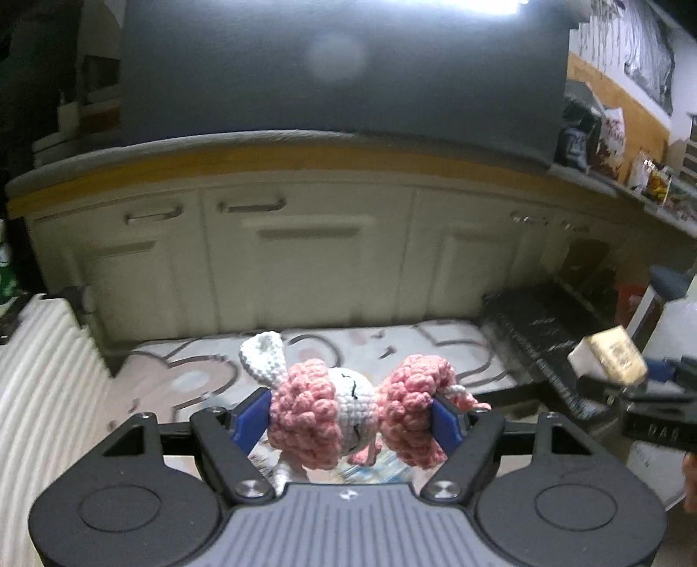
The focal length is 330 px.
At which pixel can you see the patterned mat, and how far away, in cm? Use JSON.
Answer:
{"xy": [191, 371], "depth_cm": 50.8}

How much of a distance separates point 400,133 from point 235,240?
0.305 metres

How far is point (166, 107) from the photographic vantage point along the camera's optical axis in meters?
0.317

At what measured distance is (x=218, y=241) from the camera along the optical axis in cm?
48.8

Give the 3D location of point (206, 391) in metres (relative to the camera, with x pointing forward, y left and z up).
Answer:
(0.480, 0.227, -0.116)

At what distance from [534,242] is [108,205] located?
82.0 cm

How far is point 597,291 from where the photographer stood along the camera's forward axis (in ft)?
2.289

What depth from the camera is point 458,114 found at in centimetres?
39.3

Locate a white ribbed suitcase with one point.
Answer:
[39, 392]

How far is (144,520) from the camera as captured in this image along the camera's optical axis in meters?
0.043

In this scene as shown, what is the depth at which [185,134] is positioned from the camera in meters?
0.349

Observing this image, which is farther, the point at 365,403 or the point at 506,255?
the point at 506,255

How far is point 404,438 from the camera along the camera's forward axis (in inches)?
5.12

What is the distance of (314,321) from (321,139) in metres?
0.339

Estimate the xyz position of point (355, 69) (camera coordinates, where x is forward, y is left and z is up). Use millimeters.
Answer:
(338, -11, 329)

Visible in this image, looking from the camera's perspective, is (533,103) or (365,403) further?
(533,103)

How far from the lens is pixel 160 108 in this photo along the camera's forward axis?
0.316m

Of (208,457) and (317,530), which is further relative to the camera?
(208,457)

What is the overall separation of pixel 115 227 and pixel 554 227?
0.861 meters
